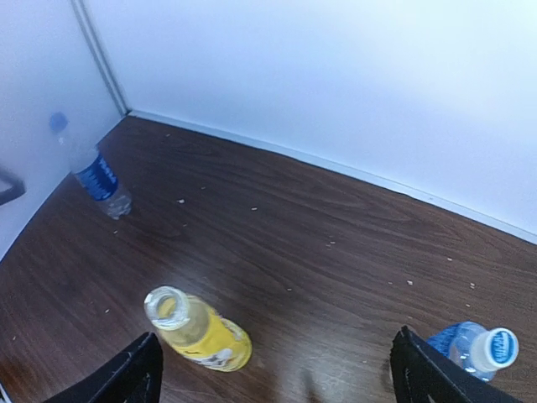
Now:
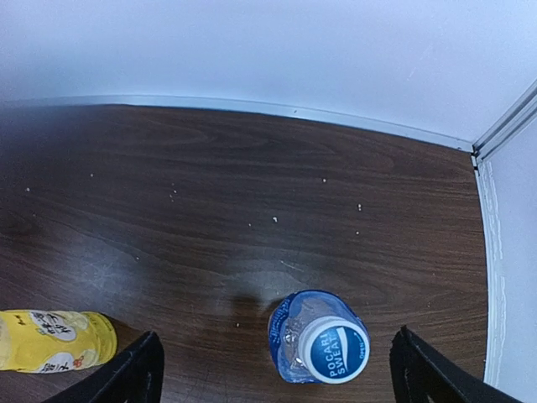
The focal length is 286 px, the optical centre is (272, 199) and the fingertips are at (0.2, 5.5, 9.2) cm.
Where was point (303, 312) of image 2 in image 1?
[469, 332]
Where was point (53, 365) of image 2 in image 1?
[216, 358]
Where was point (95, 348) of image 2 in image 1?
[244, 353]
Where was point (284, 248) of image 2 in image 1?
[413, 306]
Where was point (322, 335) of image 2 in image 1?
[495, 336]
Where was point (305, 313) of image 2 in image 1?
[471, 332]
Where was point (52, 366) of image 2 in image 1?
[215, 358]
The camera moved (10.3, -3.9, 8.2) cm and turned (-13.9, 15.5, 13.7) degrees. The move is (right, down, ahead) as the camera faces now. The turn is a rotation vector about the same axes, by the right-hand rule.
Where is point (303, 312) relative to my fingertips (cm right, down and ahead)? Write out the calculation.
Same point in image 1: (469, 332)
Lens distortion: too large to triangulate
Depth ≈ 14.6 cm
Right of the camera ≈ 1.7 cm
Down from the camera ≈ 6.1 cm
From the fingertips = (right, down, depth) − fingertips = (1.7, 6.1, 14.6) − (0.2, 5.5, 9.2) = (1.5, 0.6, 5.4) cm
Between the fingers? no
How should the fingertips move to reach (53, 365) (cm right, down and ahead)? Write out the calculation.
Same point in image 1: (216, 358)
Lens distortion: too large to triangulate
Depth ≈ 16.7 cm
Right of the camera ≈ -19.1 cm
Down from the camera ≈ 14.5 cm
From the fingertips = (right, down, depth) − fingertips = (-19.1, 14.5, 16.7) − (0.2, 5.5, 9.2) = (-19.3, 9.0, 7.5) cm
Between the fingers? no
